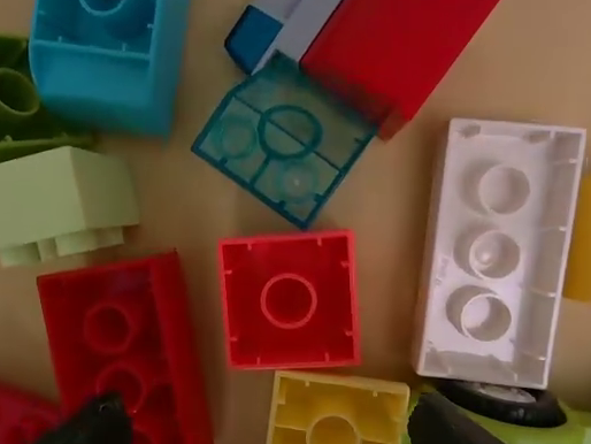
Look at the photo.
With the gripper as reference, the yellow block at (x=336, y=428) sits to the right.
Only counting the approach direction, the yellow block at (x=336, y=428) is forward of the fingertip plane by 1.2 centimetres.
